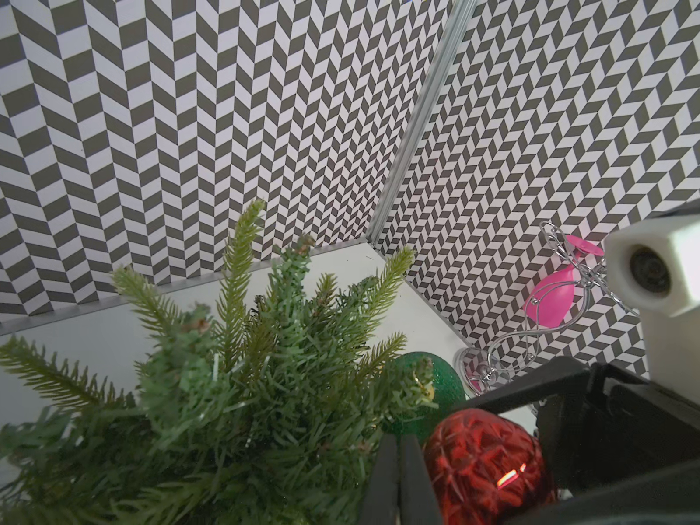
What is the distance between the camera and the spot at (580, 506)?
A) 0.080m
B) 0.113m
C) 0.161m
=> A
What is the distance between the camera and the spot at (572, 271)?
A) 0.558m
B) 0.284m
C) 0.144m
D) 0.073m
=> A
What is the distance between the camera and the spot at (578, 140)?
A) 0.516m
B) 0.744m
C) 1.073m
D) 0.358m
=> A
